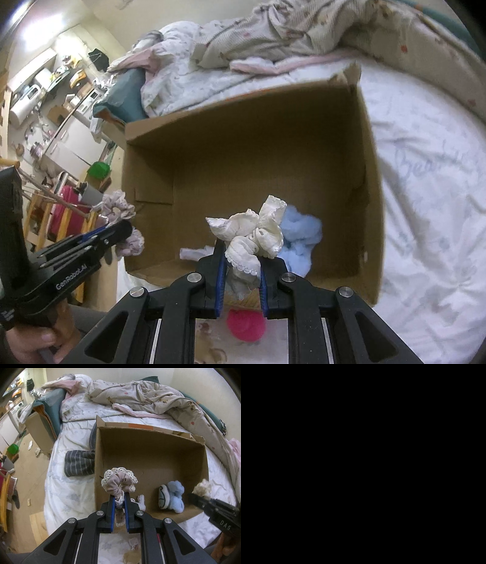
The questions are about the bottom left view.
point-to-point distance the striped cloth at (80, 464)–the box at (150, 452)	0.216 m
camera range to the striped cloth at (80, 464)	0.266 m
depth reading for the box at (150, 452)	0.260 m
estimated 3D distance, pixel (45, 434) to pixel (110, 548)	0.849 m
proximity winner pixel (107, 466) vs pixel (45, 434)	pixel (107, 466)
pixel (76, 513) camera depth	0.214 m
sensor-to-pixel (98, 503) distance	0.143 m
